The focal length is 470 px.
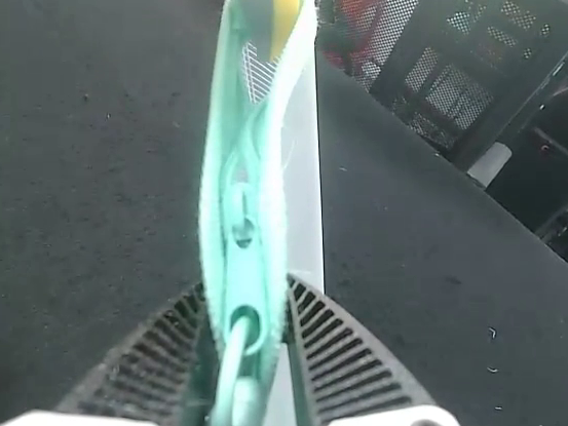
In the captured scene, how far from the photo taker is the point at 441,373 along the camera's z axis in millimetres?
306

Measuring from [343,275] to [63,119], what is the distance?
230 millimetres

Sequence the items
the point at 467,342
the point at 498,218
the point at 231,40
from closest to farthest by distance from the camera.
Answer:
the point at 231,40 < the point at 467,342 < the point at 498,218

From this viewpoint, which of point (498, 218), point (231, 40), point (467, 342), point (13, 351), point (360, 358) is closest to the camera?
point (360, 358)

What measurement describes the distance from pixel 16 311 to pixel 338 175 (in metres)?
0.253

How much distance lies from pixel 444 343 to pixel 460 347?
13mm

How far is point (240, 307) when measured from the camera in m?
0.107

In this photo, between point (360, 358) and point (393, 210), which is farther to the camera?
point (393, 210)

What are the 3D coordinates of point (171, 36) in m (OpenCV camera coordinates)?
(-0.107, -0.168, 0.440)

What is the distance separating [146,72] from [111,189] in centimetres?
13.4

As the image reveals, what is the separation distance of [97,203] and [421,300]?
23.5 cm

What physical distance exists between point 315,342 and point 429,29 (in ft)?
2.231

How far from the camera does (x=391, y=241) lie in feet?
1.203

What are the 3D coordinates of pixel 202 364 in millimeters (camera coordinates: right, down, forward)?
(-17, 32, 99)

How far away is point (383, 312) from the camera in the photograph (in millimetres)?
322

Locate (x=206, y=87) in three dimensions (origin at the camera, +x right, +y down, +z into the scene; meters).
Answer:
(-0.068, -0.111, 0.410)

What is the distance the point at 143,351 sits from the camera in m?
0.094

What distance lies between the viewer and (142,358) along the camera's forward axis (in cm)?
9.3

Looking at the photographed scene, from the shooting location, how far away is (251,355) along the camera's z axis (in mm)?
104

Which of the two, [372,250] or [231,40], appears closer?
[231,40]

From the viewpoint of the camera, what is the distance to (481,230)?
16.20 inches

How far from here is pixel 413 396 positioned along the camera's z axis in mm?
84
